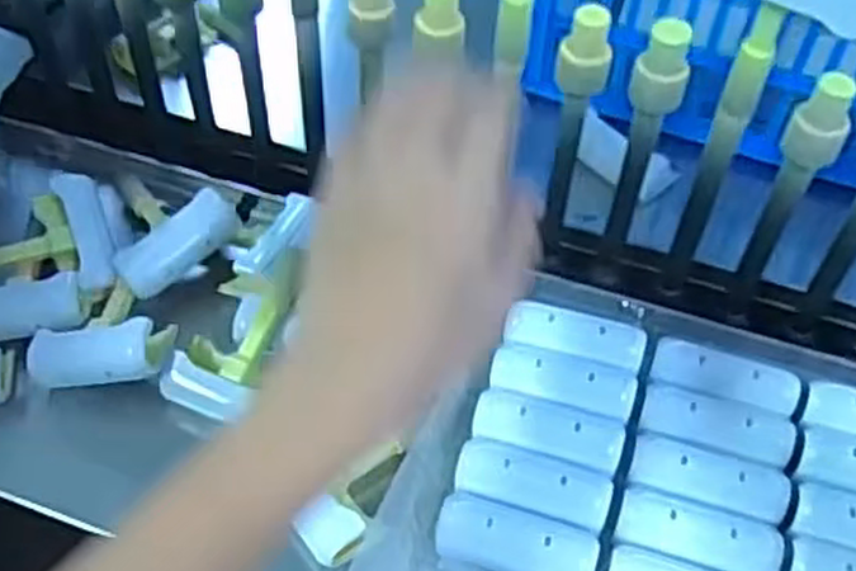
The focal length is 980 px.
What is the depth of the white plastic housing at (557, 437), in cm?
50.1
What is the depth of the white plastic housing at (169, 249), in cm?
58.7
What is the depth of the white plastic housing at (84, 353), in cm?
53.5
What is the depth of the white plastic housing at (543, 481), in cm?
48.3
